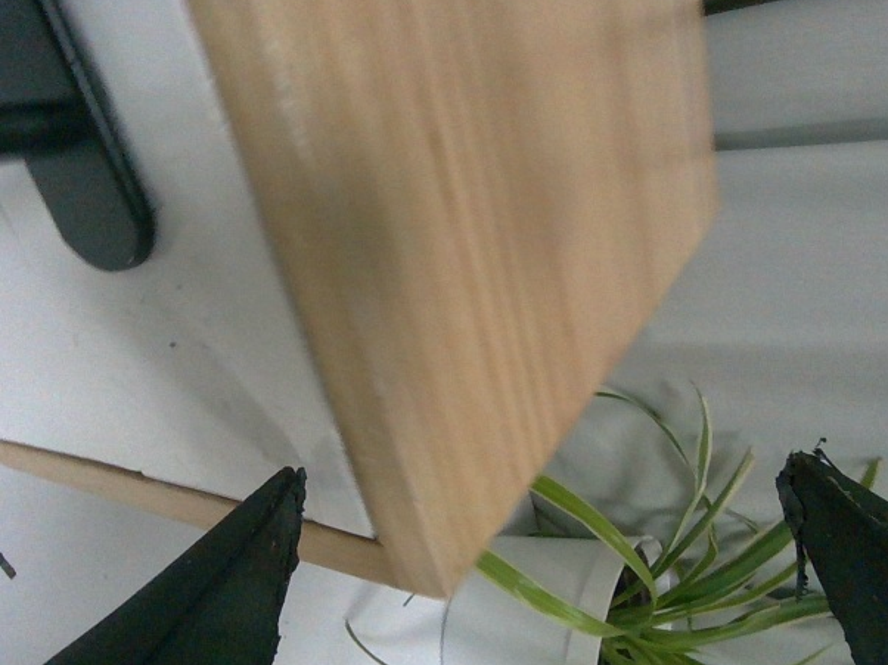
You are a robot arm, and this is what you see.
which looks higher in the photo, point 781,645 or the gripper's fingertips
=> the gripper's fingertips
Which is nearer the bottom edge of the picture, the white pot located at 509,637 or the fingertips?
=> the white pot located at 509,637
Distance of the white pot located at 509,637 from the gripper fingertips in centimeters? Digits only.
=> 34.8
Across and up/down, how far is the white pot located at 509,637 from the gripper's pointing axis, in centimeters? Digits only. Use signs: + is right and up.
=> (1.7, -30.4)
